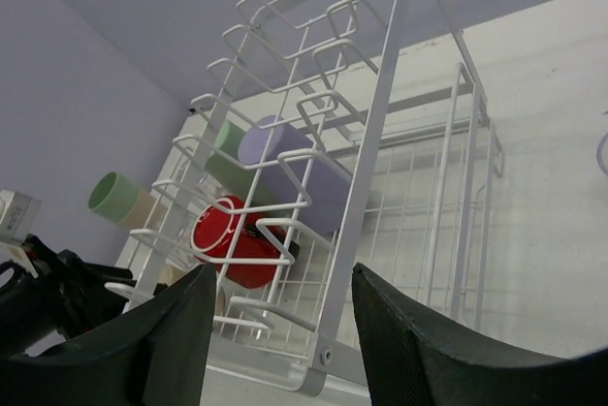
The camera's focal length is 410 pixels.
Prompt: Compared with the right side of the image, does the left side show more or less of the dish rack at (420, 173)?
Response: less

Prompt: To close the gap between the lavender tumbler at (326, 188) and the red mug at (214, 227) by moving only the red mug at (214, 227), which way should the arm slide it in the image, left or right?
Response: right

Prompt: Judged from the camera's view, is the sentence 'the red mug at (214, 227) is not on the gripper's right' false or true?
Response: true

